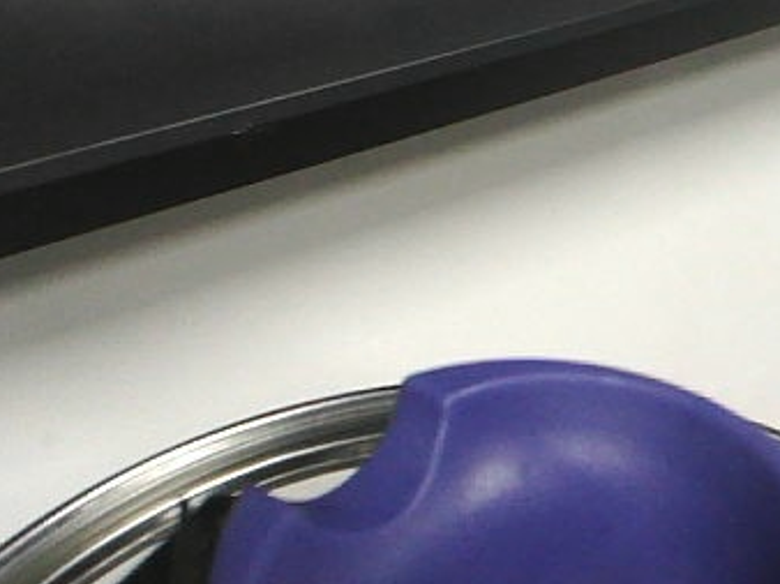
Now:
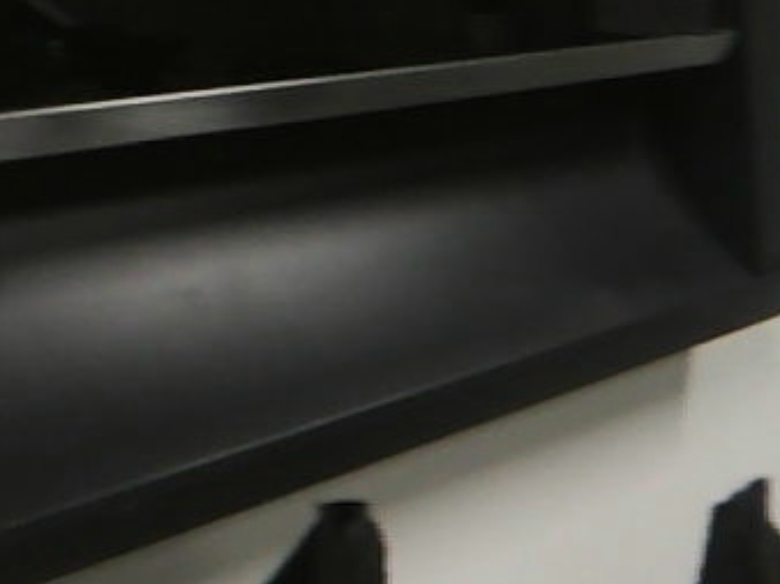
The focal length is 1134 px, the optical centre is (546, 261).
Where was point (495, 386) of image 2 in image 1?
[630, 36]
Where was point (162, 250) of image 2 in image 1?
out of view
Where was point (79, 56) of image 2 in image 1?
out of view
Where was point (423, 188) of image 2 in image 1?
out of view
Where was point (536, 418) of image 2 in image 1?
[663, 99]
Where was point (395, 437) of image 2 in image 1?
[526, 85]
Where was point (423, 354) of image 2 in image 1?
out of view
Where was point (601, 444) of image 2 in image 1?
[730, 130]
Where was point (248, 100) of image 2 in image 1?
out of view
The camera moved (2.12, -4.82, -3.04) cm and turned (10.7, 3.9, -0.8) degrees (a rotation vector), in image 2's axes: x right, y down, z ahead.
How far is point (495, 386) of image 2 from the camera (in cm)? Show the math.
Same point in image 1: (630, 36)
Lens distortion: small
Corrected for the turn = (630, 36) rotated by (-10.7, -3.9, 0.8) degrees = (553, 252)
Parallax in y = 252 - 386 = -134 px
Pixels from centre = 252 - 261 = -9 px
Depth = (focal length × move down - pixels from centre × move ahead) / parallax = (1134 × (-4.82) - (-9) × (-3.04)) / (-134) = (-5465.88 - 27.36) / (-134) = -5493.24 / (-134) = 41.0 cm
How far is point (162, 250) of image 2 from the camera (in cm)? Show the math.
Same point in image 1: out of view, so can't triangulate
Depth by eye ≈ 36.7 cm
